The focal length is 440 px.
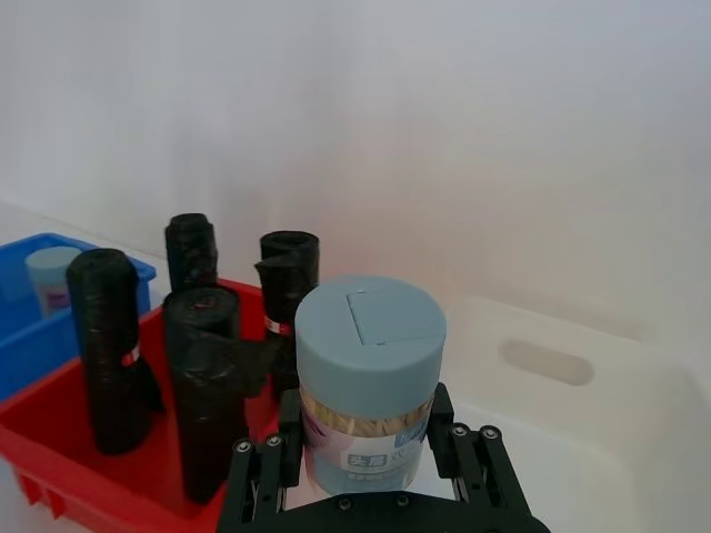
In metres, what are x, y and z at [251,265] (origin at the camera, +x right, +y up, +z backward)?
(-0.134, 0.001, -0.575)

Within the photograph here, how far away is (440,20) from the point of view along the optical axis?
1.231 ft

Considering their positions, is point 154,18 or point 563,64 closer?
point 563,64

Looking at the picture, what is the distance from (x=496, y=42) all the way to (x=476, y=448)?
34.3 cm

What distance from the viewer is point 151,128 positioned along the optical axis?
0.55 meters

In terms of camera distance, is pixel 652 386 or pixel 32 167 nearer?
pixel 652 386

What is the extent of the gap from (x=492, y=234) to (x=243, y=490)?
0.36 meters

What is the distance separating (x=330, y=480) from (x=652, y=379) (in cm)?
31.3

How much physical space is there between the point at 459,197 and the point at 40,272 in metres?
0.42

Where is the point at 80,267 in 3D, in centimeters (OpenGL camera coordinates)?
(-17.4, 0.0, -27.7)

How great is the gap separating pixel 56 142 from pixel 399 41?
0.54 metres

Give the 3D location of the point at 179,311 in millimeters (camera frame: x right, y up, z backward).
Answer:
(-101, -26, -252)

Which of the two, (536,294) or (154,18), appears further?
(154,18)

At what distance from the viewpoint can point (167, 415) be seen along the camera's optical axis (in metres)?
0.38

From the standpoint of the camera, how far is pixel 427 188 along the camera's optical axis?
437 millimetres

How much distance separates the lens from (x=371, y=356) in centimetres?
11.5

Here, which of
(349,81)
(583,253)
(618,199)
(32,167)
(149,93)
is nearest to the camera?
(618,199)

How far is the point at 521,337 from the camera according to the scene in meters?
0.39

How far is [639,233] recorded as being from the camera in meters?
0.37

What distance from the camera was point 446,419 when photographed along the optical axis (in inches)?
5.75

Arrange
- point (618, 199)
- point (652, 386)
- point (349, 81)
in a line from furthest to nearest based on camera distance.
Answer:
point (349, 81), point (618, 199), point (652, 386)

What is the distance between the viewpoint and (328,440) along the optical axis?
0.433 ft

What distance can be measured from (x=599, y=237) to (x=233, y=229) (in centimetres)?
41.3
